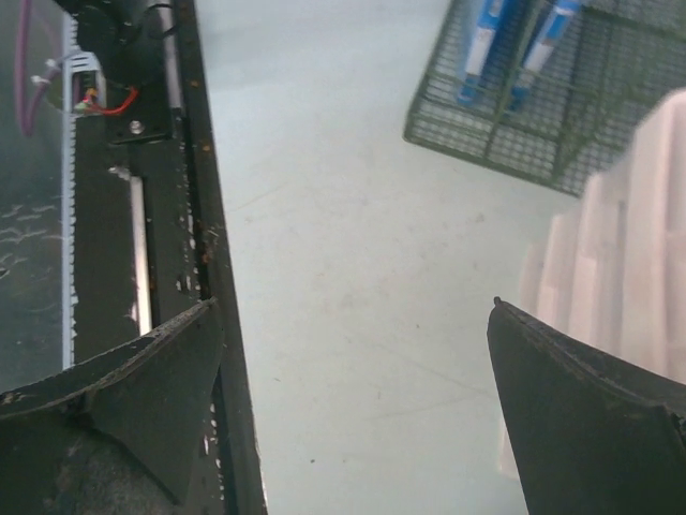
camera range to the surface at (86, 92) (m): 0.547
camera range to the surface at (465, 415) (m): 0.418
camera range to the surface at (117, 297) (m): 0.451
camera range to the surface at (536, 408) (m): 0.107
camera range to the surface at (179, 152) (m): 0.518
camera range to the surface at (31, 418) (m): 0.064
